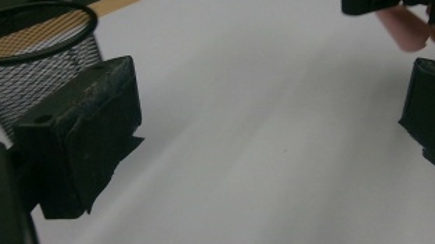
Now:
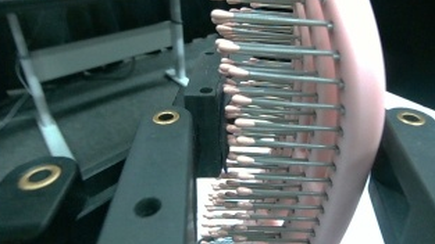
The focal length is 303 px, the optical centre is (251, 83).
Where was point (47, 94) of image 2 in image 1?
out of view
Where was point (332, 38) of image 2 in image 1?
moved
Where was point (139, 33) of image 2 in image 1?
out of view
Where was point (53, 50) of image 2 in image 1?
out of view
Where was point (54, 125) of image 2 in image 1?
out of view
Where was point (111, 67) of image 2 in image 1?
out of view
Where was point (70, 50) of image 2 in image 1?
out of view
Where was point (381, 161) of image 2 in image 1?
on the gripper
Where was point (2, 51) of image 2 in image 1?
out of view
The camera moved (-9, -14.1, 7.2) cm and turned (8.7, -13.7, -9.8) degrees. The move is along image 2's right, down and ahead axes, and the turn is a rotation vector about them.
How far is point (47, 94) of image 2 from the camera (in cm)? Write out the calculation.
Match in image 1: out of view, so can't triangulate
Depth ≈ 172.5 cm
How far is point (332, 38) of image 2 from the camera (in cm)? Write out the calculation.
Match in image 1: it moved, so can't triangulate
Depth ≈ 7.2 cm
